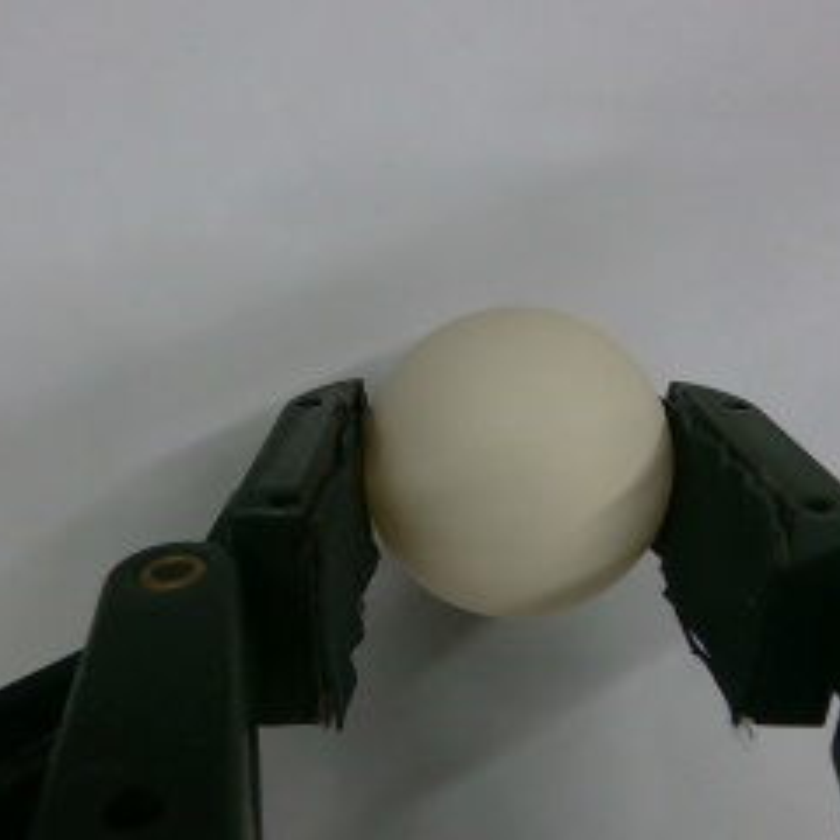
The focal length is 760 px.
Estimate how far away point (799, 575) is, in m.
0.070
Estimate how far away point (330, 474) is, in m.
0.085
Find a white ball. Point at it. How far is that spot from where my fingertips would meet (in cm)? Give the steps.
Where the fingertips would meet: at (509, 470), depth ≈ 11.4 cm
White ball: at (519, 439), depth ≈ 7.7 cm
Ahead = object depth − fingertip depth = 7.7 − 11.4 = -3.7 cm
Right of the fingertips ≈ -0.2 cm
Down from the fingertips ≈ -0.6 cm
Total distance = √(ahead² + right² + down²) = √((-3.7)² + (-0.2)² + (-0.6)²) = 3.8 cm
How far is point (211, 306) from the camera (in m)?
0.141
